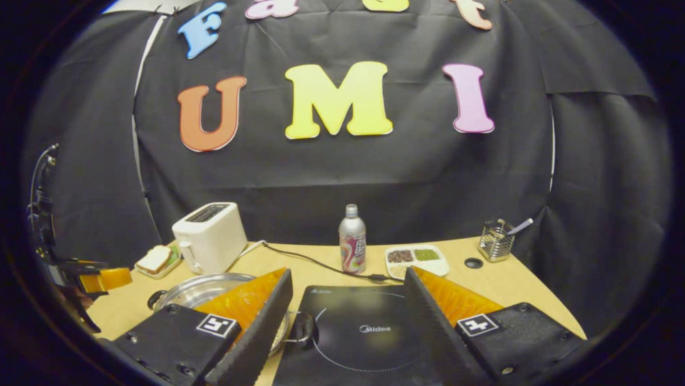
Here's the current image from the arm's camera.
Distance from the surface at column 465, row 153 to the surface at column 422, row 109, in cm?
23.6 cm
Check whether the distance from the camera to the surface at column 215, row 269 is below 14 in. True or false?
false
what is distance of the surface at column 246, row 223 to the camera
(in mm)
816 mm
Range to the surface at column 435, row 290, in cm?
11.1 cm
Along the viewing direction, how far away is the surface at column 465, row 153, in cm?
69.2 cm
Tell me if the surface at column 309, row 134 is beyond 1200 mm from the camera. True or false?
false
